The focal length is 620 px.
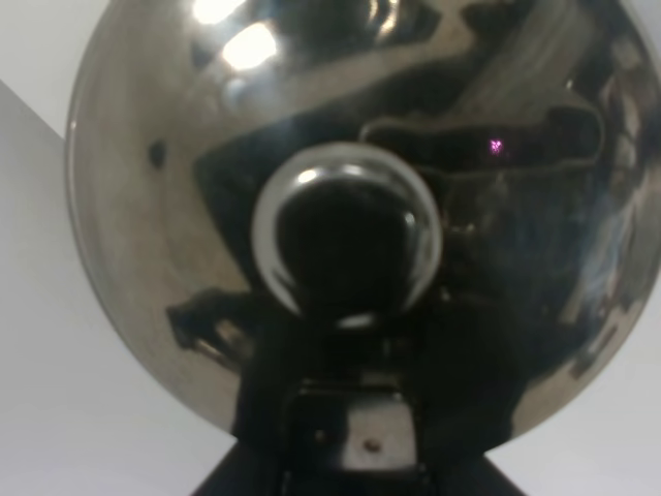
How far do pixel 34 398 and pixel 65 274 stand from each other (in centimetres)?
7.0

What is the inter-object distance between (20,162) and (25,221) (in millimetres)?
33

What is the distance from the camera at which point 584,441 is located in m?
0.313

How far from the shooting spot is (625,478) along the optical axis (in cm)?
31.9

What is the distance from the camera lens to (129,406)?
0.350m

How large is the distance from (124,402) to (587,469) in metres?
0.250

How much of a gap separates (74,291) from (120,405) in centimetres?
6.9

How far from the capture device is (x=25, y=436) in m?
0.320

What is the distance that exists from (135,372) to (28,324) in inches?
2.43

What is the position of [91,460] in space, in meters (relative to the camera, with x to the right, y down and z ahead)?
(-0.128, 0.109, 0.331)

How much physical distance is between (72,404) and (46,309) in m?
0.054

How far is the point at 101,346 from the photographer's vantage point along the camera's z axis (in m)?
0.353

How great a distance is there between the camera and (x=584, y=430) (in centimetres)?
30.7

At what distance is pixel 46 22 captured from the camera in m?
0.268

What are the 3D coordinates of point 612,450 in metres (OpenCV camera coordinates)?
(0.135, 0.097, 0.308)

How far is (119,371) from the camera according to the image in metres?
0.353

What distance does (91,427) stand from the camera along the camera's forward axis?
33.6cm

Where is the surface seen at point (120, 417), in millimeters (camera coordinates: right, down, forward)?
(-118, 91, 345)
